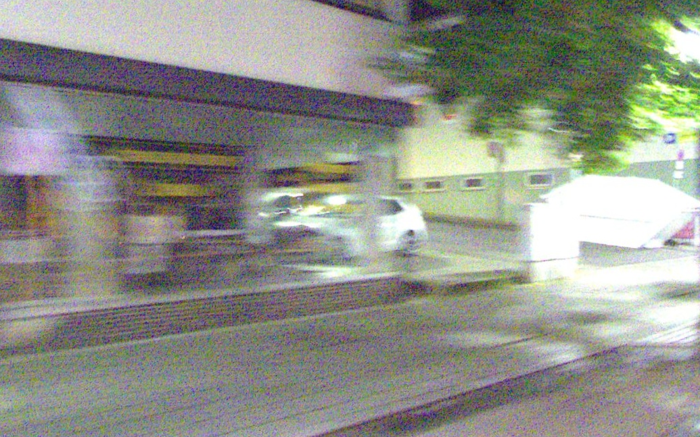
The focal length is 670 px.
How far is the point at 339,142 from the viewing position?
9892 millimetres

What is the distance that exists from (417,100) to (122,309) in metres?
5.75

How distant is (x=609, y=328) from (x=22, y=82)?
24.4 ft

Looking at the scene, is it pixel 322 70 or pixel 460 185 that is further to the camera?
pixel 460 185

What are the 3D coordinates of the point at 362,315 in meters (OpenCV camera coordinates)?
(0.15, 1.25, 9.13)

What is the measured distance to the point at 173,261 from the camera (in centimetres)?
878

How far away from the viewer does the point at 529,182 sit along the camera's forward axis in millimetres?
27790

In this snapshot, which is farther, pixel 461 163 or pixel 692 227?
pixel 461 163

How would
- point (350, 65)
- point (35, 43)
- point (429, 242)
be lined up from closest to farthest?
point (35, 43)
point (350, 65)
point (429, 242)

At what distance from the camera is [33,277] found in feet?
21.6

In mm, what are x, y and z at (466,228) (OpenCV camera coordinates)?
(3765, 321, 22885)

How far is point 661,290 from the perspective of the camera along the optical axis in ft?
40.9

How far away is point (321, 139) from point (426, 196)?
21698mm

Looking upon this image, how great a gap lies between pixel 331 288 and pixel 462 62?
3.45 metres

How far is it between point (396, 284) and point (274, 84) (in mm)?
3763

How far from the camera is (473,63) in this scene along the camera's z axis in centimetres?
832

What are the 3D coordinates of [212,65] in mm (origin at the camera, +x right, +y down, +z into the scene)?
(-1724, -1841, 8201)

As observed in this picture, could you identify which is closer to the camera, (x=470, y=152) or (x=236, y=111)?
(x=236, y=111)

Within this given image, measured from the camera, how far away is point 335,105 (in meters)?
9.42

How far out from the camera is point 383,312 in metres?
9.51

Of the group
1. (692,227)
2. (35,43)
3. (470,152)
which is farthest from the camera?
(470,152)

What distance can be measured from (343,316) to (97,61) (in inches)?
175

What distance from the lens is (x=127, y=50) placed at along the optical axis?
7326mm
